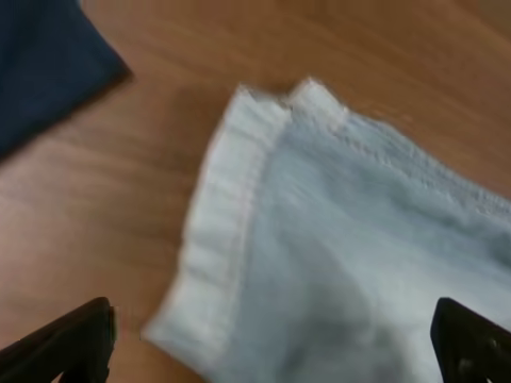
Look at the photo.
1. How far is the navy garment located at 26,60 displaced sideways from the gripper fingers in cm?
13 left
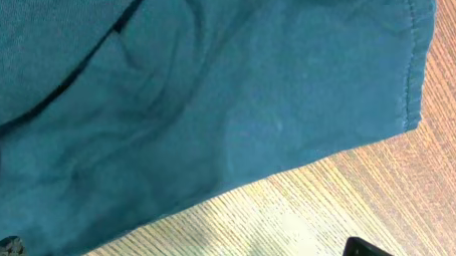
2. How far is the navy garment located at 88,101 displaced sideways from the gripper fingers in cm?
3 left
